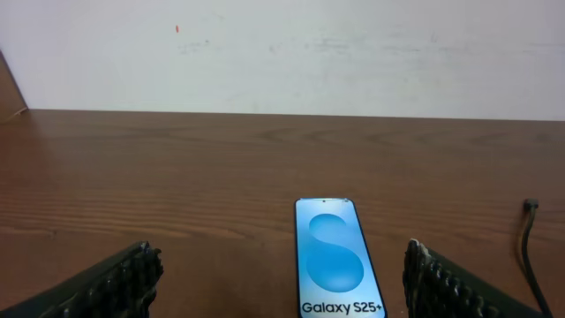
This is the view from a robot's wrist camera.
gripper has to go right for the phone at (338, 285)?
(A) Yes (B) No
A
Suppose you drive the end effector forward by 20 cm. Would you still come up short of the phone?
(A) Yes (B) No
B
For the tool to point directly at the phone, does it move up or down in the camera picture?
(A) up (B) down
B
